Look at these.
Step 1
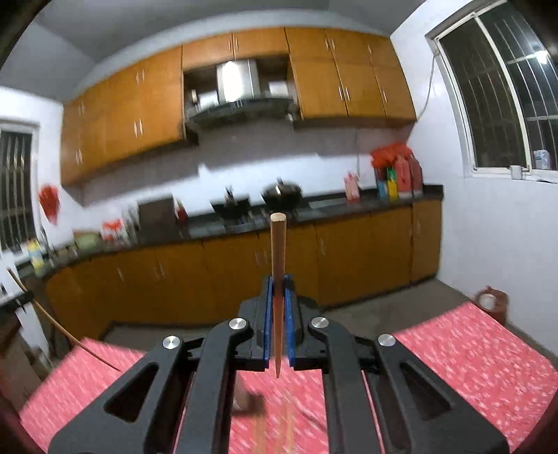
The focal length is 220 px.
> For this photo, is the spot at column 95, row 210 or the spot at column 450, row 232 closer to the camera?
That would be the spot at column 450, row 232.
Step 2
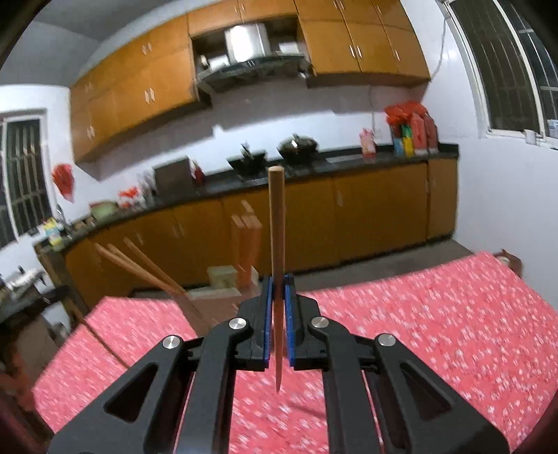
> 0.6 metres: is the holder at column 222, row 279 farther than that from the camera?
No
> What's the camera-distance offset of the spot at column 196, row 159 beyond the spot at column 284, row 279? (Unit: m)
The spot at column 196, row 159 sits 1.75 metres further back.
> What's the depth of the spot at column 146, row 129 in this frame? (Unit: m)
Its depth is about 1.67 metres.
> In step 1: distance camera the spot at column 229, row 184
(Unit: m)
1.88 metres from the camera.
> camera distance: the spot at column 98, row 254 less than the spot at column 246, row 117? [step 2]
Yes
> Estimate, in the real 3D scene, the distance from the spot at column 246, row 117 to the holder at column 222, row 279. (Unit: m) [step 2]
It's about 1.78 metres.
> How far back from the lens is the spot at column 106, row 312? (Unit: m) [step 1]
1.38 metres or so.
